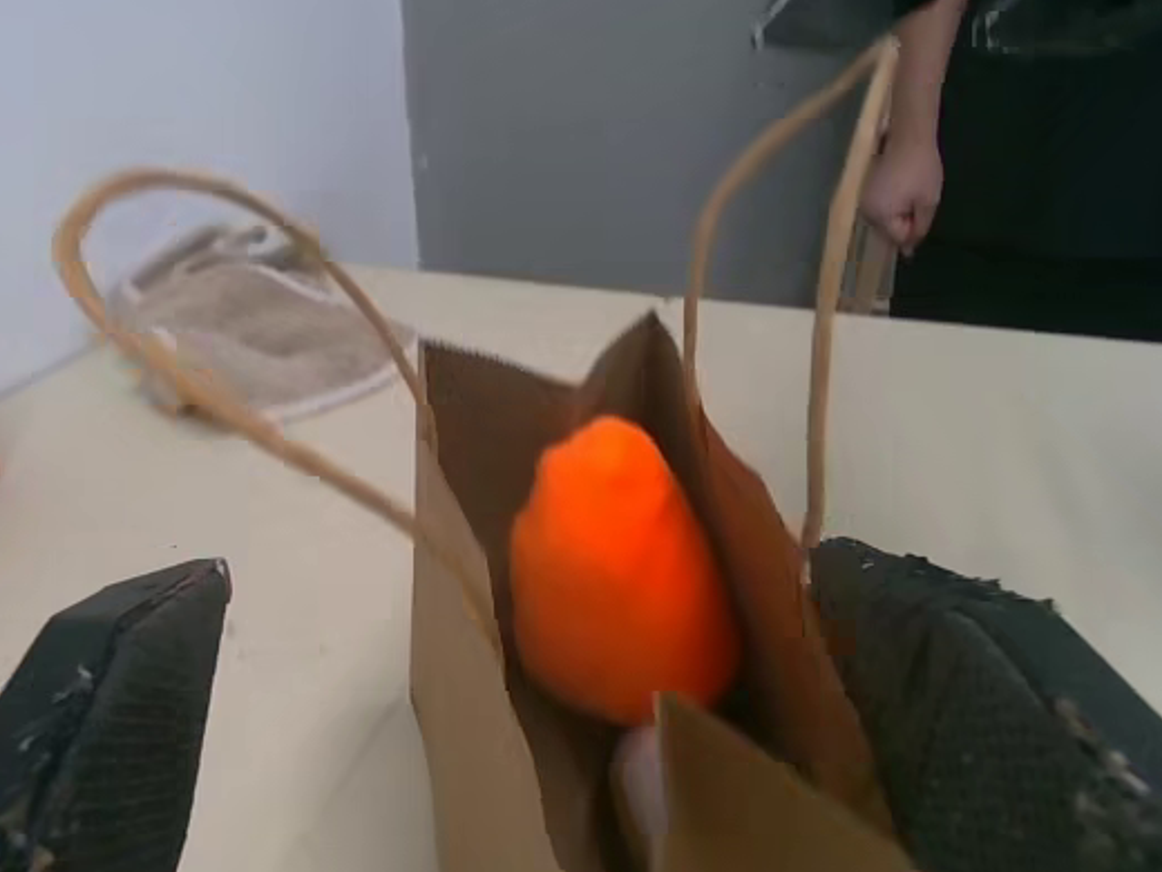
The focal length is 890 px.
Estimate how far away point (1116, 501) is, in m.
0.428
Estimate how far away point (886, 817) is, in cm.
8.7
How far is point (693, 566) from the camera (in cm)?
19.3
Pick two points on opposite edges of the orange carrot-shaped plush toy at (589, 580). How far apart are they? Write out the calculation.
True size ≈ 5.0 cm
Edges: (513, 605), (709, 542)
Apparent size = √((709 − 513)² + (605 − 542)²) = 206 px
